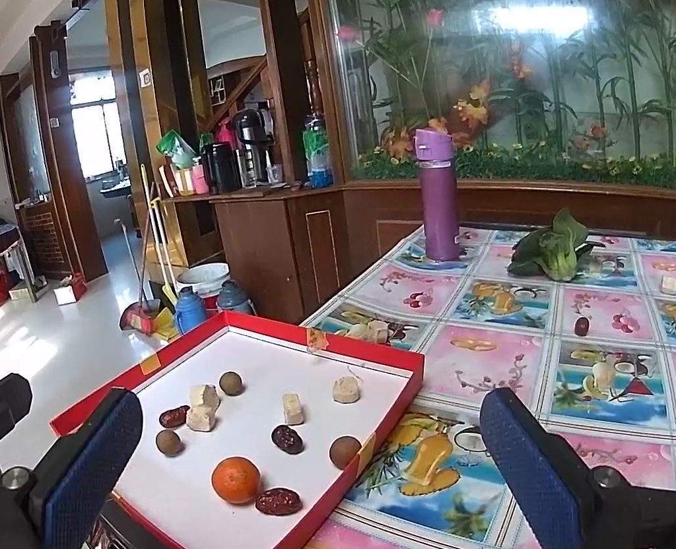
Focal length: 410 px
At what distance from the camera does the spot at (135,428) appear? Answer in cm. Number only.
9.4
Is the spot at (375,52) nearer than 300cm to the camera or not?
yes
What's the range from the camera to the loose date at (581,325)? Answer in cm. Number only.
40.6
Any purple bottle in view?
yes
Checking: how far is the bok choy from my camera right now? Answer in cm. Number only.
52.9
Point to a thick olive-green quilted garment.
no thick olive-green quilted garment in view
